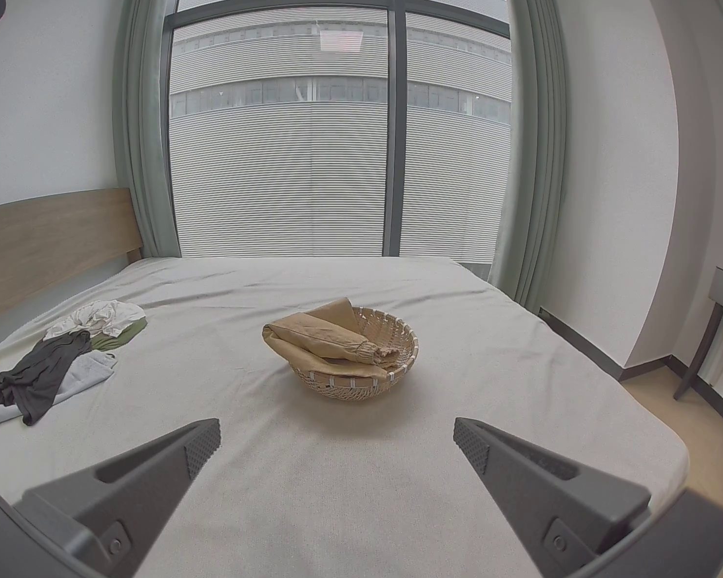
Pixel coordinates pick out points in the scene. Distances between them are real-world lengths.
Can you estimate how far the spot at pixel x=478, y=350 is from the spot at pixel x=389, y=134? Round it.
=> 128 cm
What's the z-distance of the spot at pixel x=148, y=266 from the camera? Round it.
=> 112 cm
how far away is the spot at pixel x=453, y=211 from the camera in this shot
Round it.
=> 146 cm
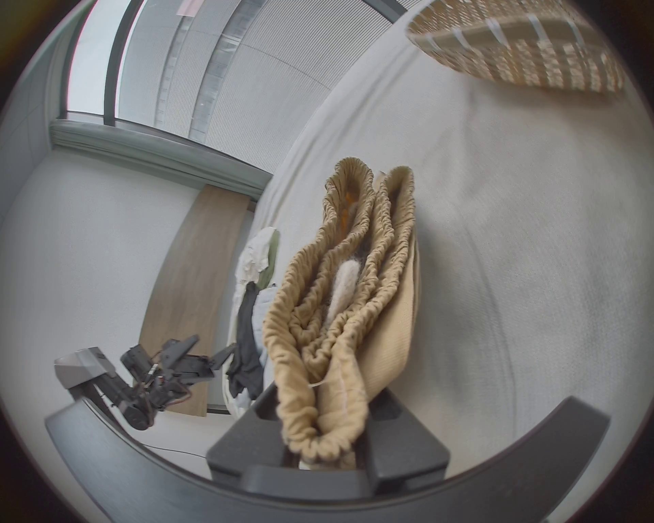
Can you estimate how far the spot at pixel x=429, y=195 is from the spot at pixel x=440, y=228? Round it.
=> 4 cm
What's the z-distance of the spot at pixel x=204, y=370 from the camera? Round it.
=> 25 cm
how far away is the spot at pixel x=476, y=298 from the camera in this shot
Round it.
=> 9 cm
